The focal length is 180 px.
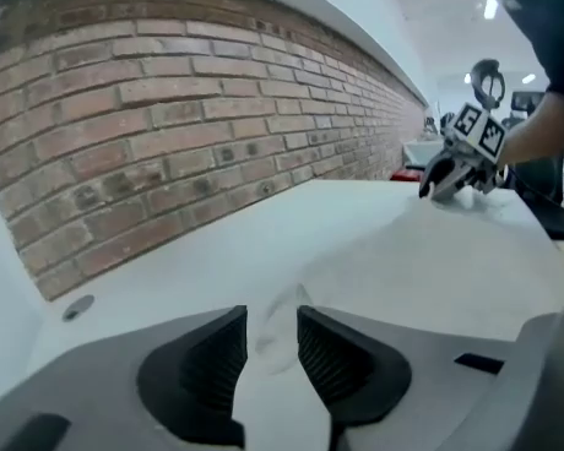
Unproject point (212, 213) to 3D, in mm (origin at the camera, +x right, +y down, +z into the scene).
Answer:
(-172, -28, 442)

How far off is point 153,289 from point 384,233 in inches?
14.29

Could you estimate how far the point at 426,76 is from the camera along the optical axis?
216.8 centimetres

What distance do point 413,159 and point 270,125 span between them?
1.748 m

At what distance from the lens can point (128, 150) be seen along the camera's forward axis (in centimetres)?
28.6

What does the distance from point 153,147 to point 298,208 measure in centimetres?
34.8

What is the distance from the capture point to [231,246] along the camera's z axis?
0.322 meters

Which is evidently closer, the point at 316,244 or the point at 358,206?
the point at 316,244

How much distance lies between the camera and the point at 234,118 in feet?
1.419

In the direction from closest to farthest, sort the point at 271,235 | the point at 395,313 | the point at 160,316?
the point at 395,313, the point at 160,316, the point at 271,235

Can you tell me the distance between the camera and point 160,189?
0.346 meters

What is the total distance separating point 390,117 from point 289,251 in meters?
1.624

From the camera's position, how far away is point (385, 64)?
3.446 ft

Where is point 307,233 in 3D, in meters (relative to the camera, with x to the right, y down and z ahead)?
(0.044, 0.014, 0.323)

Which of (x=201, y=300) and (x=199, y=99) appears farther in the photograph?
(x=199, y=99)

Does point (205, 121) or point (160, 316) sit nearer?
point (160, 316)

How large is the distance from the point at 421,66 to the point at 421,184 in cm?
336.7

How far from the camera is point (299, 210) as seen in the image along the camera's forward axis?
42.6 centimetres

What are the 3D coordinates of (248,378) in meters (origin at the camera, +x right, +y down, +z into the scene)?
(-0.026, 0.122, 0.124)

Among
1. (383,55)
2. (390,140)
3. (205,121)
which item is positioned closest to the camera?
(205,121)

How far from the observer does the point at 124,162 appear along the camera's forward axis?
0.939 ft

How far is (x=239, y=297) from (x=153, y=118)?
0.391 m

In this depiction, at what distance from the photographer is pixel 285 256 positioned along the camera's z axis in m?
0.272
